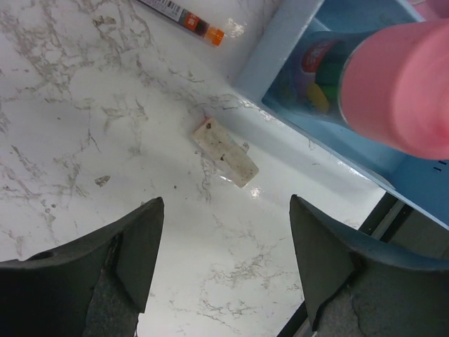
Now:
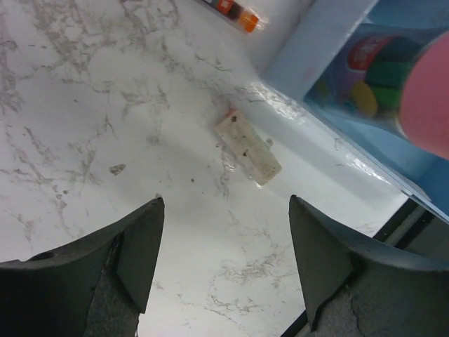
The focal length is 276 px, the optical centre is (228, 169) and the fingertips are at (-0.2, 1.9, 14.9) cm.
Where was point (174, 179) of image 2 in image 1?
[157, 187]
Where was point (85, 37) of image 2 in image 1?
[65, 59]
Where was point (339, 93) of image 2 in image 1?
[299, 94]
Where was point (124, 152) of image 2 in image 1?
[108, 164]
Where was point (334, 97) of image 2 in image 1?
[296, 99]
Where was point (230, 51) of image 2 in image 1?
[201, 64]
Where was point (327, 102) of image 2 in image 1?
[292, 104]
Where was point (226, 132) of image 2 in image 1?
[202, 138]
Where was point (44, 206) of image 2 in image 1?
[33, 221]
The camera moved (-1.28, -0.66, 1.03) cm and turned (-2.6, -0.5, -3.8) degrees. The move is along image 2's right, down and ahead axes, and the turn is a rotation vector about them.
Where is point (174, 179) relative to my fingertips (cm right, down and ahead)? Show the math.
Match in image 1: (157, 187)
Lens distortion: small
With the camera's turn undone = (157, 187) rotated by (2.6, 0.5, 3.8) degrees = (159, 170)
Parallax in x = 159 - 174 = -15 px
Pixels from centre = 159 - 228 = -69 px
Depth = (focal length * move right - pixels from centre * move ahead) / parallax = (276 * (-1.28) - (-69) * 1.03) / (-15) = (-353.28 - (-71.07)) / (-15) = -282.21 / (-15) = 18.8 cm
Right of the camera = (x - centre x) * depth / focal length = (174 - 228) * 18.8 / 276 = -3.7 cm
Down from the camera = (y - centre y) * depth / focal length = (179 - 169) * 18.8 / 276 = 0.7 cm
From the fingertips = (right, down, depth) - fingertips = (-3.7, 0.7, 18.8) - (-0.2, 1.9, 14.9) = (-3.5, -1.2, 3.9) cm
Between the fingers? no
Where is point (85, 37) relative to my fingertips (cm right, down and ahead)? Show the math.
Match in image 1: (65, 59)
Lens distortion: small
With the camera's turn undone = (65, 59) rotated by (2.6, 0.5, 3.8) degrees = (73, 34)
Parallax in x = 73 - 85 = -12 px
Pixels from centre = 73 - 228 = -155 px
Depth = (focal length * move right - pixels from centre * move ahead) / parallax = (276 * (-1.28) - (-155) * 1.03) / (-12) = (-353.28 - (-159.65)) / (-12) = -193.63 / (-12) = 16.1 cm
Right of the camera = (x - centre x) * depth / focal length = (85 - 228) * 16.1 / 276 = -8.3 cm
Down from the camera = (y - centre y) * depth / focal length = (37 - 169) * 16.1 / 276 = -7.7 cm
From the fingertips = (right, down, depth) - fingertips = (-8.3, -7.7, 16.1) - (-0.2, 1.9, 14.9) = (-8.1, -9.6, 1.2) cm
Between the fingers? no
